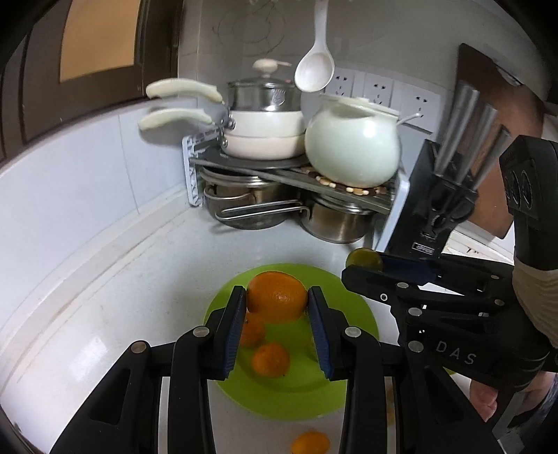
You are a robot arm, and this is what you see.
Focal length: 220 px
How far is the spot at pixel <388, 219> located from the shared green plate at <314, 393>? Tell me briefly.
Roughly 25 cm.

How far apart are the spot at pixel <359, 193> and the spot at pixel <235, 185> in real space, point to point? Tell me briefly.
Around 20 cm.

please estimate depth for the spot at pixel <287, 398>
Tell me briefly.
18 cm, roughly.

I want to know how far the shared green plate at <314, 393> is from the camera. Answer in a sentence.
The shared green plate at <314, 393> sits about 19 cm away.

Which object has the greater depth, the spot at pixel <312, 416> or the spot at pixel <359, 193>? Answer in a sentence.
The farther one is the spot at pixel <359, 193>.

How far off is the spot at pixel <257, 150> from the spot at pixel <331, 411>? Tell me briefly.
Around 38 cm, point to point.

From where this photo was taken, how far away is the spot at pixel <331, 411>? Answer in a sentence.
The depth is 16 cm.

